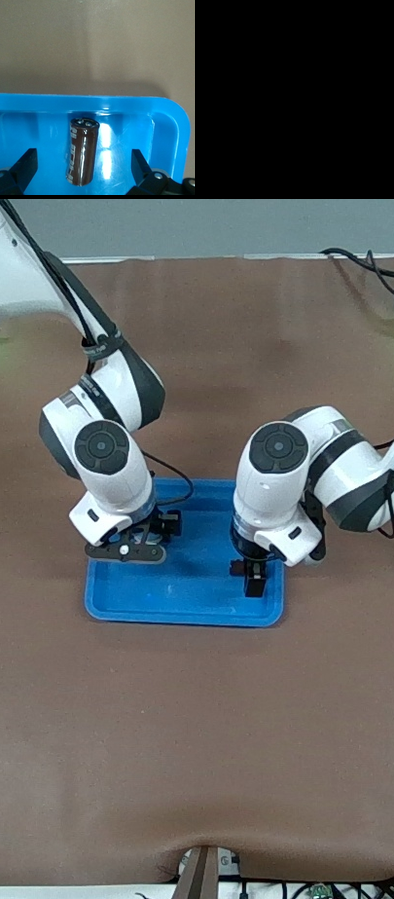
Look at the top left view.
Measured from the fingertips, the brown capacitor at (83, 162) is 13 millimeters away.
